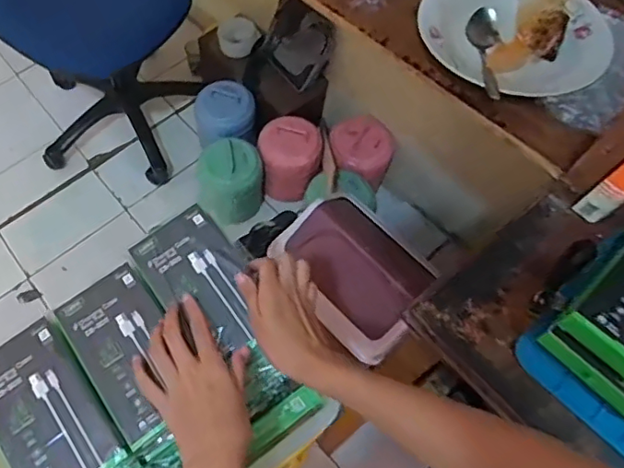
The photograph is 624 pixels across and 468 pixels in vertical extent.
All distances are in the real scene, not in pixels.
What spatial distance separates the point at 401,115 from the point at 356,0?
0.595m

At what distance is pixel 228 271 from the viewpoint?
0.570 metres

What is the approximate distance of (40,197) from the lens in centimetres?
139.6

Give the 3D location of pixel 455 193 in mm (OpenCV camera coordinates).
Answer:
(325, -102, 1385)

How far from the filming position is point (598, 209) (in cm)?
60.7

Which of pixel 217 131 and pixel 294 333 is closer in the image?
pixel 294 333

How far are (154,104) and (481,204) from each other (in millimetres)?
907

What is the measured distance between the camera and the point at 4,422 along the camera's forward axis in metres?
0.495

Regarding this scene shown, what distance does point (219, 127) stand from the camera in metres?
1.356

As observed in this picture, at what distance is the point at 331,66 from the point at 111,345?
0.995 m

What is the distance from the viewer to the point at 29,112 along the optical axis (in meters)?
1.484

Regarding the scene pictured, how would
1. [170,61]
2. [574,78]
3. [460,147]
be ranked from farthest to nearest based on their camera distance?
[170,61]
[460,147]
[574,78]

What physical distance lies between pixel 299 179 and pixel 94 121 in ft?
1.843

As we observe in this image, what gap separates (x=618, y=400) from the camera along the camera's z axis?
1.737 feet

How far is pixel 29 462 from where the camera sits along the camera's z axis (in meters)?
0.482

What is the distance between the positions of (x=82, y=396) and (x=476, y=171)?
99.4 centimetres

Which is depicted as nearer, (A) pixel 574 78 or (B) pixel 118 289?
(B) pixel 118 289

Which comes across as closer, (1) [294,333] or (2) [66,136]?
(1) [294,333]

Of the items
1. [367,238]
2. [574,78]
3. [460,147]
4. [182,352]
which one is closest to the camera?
[182,352]

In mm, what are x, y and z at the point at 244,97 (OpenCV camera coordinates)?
(-167, -339, 1337)

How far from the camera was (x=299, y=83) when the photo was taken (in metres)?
1.344

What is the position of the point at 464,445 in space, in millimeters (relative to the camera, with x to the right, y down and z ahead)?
(102, 146, 442)

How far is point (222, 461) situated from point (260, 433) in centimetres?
22.1
